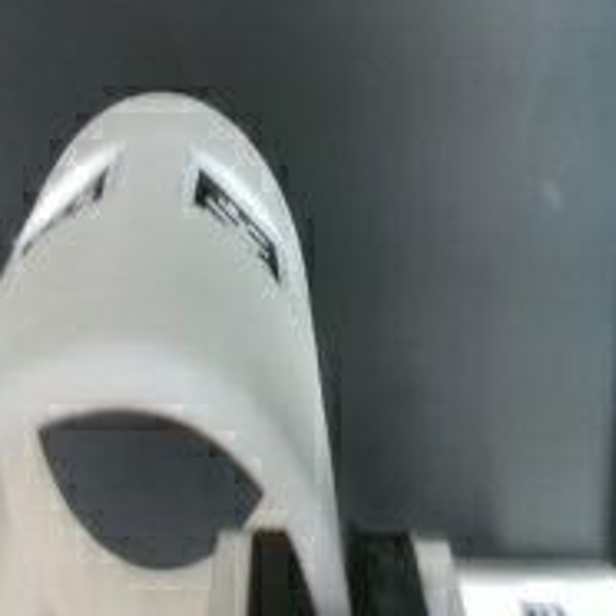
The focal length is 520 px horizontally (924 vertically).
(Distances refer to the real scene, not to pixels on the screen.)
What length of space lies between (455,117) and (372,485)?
94mm

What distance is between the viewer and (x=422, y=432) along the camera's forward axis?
0.229m

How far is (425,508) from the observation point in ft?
0.763

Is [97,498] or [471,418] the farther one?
[471,418]

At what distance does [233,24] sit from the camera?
198 millimetres

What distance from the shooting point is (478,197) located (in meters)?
0.221

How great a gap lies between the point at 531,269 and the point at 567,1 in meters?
0.063

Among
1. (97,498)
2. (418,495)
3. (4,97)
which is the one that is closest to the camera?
(4,97)

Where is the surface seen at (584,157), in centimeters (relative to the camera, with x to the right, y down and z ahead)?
(11.7, -3.6, 22.6)

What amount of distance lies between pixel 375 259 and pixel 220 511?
0.087 m

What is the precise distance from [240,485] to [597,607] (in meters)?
0.162

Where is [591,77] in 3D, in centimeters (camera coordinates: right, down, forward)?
(11.8, -5.4, 22.2)

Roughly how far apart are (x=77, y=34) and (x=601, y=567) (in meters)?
0.261

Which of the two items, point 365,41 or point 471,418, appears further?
point 471,418

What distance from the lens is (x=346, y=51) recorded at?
20.5cm

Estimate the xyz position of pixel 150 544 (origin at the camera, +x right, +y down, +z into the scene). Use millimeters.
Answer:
(-65, 55, 215)

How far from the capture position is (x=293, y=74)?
0.203m

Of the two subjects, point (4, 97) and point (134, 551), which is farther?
point (134, 551)

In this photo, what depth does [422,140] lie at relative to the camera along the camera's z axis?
0.214m

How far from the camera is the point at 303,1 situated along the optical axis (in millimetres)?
201

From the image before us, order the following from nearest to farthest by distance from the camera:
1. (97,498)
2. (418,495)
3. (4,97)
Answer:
(4,97) < (97,498) < (418,495)

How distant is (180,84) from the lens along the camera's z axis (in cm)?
19.7

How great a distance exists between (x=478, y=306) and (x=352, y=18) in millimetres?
87
